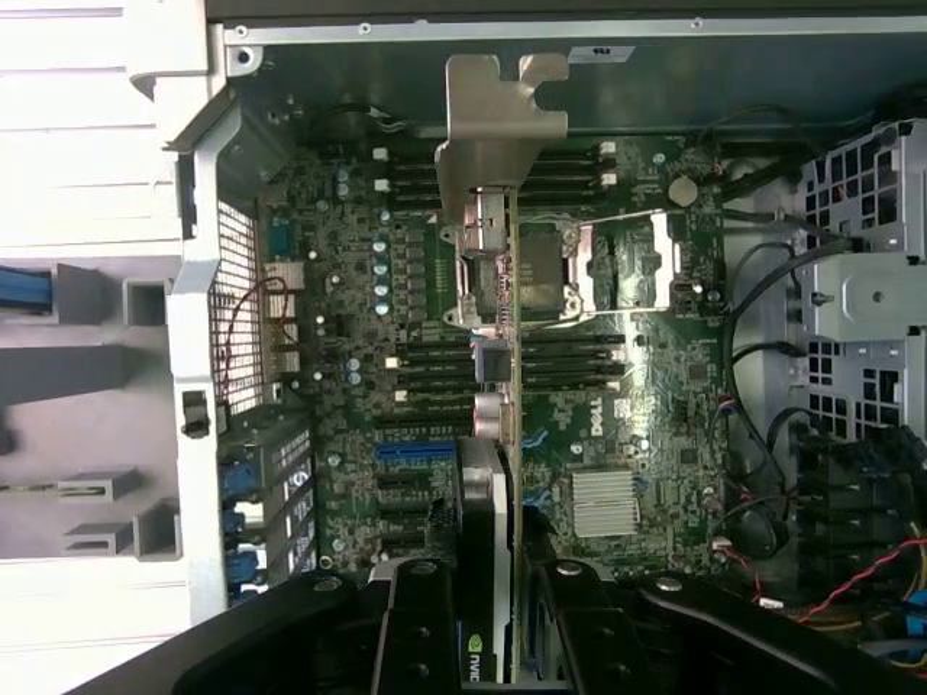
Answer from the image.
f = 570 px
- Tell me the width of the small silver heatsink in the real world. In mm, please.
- 44 millimeters.
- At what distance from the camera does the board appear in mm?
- 391 millimeters.
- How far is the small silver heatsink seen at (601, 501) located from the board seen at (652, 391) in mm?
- 83 millimeters.
